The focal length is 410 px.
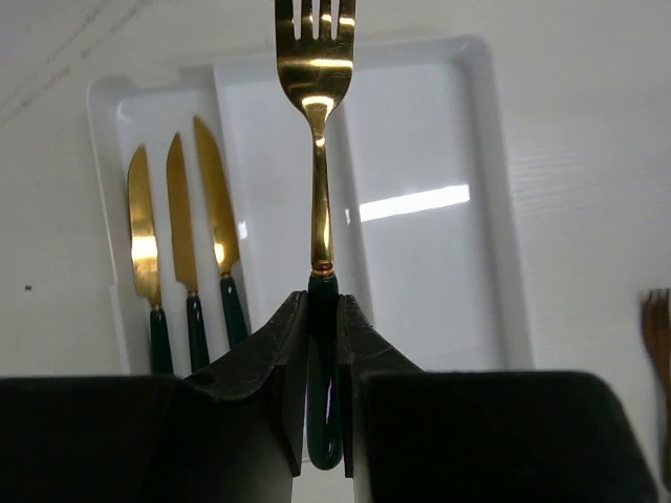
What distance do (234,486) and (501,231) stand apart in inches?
11.56

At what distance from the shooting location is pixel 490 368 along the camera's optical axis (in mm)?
311

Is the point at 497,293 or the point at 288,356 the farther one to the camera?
the point at 497,293

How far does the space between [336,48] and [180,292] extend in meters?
0.21

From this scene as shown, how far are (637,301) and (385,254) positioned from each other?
20.8 centimetres

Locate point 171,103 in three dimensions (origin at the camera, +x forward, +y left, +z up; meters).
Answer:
(0.290, 0.119, 0.110)

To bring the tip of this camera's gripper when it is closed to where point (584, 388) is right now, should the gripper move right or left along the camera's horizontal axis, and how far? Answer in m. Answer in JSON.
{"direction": "right", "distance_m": 0.026}

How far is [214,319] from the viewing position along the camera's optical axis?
0.962 ft

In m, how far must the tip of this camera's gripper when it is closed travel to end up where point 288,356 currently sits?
0.06

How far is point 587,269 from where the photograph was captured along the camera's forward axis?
319mm

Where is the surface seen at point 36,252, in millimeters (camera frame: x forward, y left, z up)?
(288, 215, 4)

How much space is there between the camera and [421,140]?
0.995 ft

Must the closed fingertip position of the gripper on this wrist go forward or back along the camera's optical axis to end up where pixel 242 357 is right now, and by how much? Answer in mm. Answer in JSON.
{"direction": "back", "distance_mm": 63}

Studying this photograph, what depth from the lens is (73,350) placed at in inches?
11.49

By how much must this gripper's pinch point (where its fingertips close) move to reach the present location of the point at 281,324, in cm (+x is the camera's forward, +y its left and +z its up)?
(-4.0, 0.9, -0.2)

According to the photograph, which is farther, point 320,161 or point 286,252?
point 286,252

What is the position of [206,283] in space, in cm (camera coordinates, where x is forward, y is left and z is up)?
(29.2, 9.5, -1.9)

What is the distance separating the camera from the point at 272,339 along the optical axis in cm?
9.9

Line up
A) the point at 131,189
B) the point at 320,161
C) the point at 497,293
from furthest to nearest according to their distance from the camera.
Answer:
the point at 497,293, the point at 131,189, the point at 320,161

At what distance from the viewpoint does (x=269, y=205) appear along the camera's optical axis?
0.968 ft

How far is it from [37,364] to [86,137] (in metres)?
0.17

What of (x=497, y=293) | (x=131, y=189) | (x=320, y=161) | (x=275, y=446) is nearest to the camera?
(x=275, y=446)

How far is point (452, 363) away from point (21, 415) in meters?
0.30

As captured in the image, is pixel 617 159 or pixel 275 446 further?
pixel 617 159

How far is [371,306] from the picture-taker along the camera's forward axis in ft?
0.99

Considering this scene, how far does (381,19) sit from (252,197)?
0.16 meters

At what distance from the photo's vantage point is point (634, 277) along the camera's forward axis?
0.32 m
